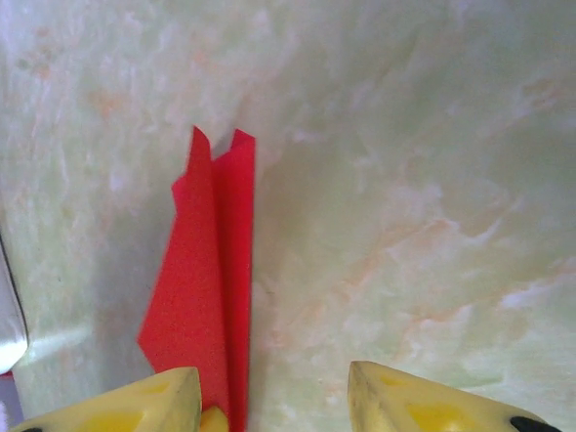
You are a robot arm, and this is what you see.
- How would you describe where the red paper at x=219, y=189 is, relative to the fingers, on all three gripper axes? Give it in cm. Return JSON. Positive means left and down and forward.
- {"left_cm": 2.9, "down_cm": -0.4, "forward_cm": 13.7}
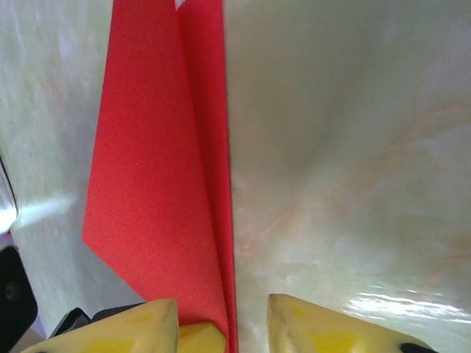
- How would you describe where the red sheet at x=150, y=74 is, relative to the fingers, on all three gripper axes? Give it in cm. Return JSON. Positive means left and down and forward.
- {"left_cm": 2.7, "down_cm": -5.5, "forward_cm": 6.4}
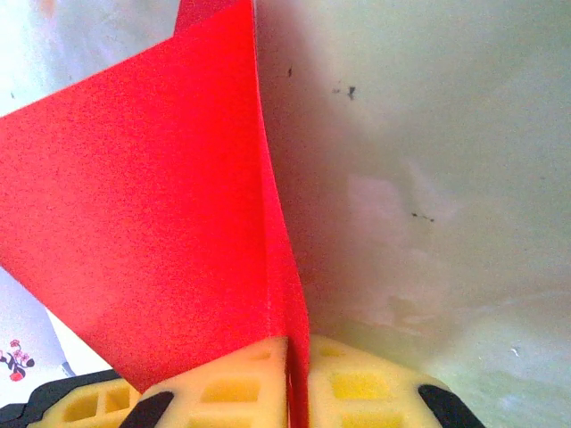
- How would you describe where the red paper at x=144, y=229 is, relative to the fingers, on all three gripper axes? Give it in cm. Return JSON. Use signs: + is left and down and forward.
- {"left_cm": 3.8, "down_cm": -3.2, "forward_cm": 0.8}
